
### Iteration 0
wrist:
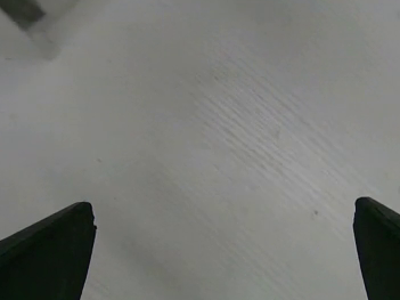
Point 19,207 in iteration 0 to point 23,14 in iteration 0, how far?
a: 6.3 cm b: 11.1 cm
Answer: b

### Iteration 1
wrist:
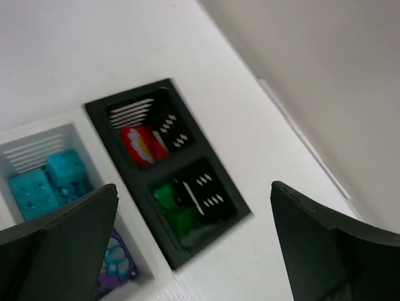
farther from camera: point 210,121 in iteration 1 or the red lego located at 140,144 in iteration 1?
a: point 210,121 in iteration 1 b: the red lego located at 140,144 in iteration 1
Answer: a
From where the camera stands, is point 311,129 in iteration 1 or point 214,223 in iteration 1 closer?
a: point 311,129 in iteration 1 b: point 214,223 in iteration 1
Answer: b
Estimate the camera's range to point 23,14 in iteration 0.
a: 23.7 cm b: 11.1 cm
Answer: a
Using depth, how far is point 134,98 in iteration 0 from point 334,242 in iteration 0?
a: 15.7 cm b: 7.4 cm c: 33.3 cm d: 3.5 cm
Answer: a
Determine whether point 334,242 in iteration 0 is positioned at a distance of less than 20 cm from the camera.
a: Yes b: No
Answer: b
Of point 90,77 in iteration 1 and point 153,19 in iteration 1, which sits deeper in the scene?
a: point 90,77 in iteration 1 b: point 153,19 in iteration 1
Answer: b
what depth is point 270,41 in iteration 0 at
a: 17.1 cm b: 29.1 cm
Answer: b
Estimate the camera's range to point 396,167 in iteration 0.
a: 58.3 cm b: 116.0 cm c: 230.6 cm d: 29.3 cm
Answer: d
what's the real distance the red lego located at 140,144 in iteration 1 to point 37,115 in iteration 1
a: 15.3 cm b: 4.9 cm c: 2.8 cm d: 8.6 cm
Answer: a
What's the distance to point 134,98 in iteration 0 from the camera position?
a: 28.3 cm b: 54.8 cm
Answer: a
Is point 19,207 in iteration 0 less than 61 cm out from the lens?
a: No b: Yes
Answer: b
